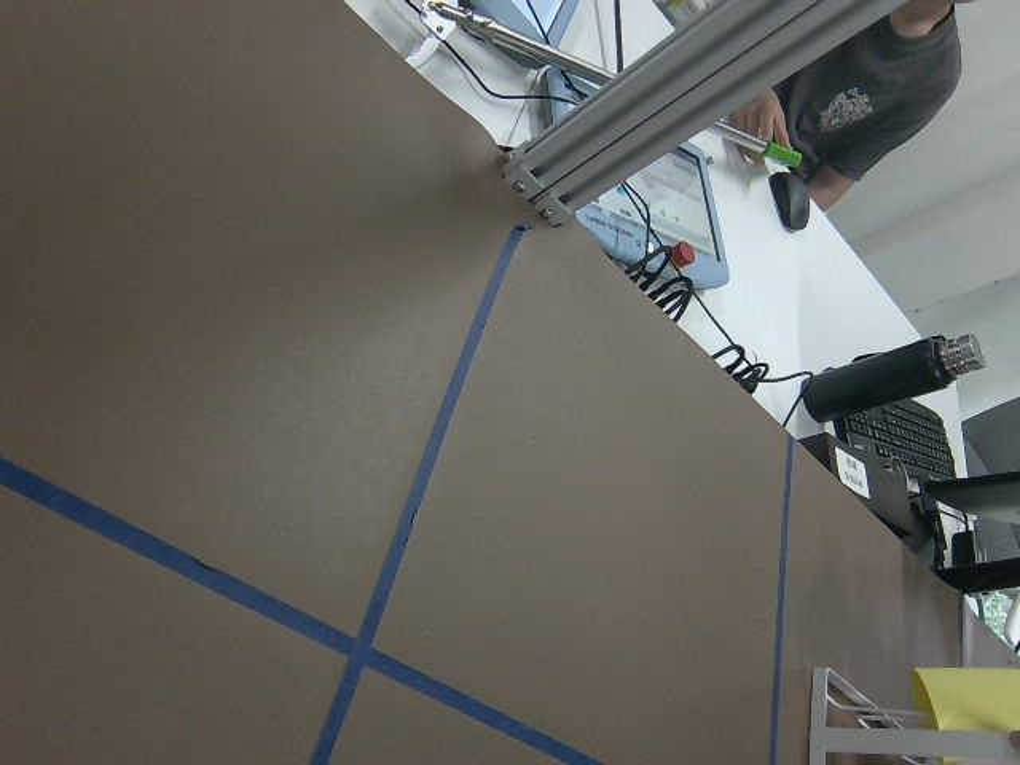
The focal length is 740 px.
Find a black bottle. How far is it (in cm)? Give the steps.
Pixel: (912, 370)
Opposite edges: (885, 352), (900, 400)
Apparent size = sqrt((900 - 885)^2 + (400 - 352)^2) = 50 px
Physical size ≈ 6.7 cm
Depth = focal length * physical size / apparent size = 740 * 6.7 / 50 = 99.2 cm
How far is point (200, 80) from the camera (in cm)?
43.5
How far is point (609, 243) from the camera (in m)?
0.81
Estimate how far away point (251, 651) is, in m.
0.36
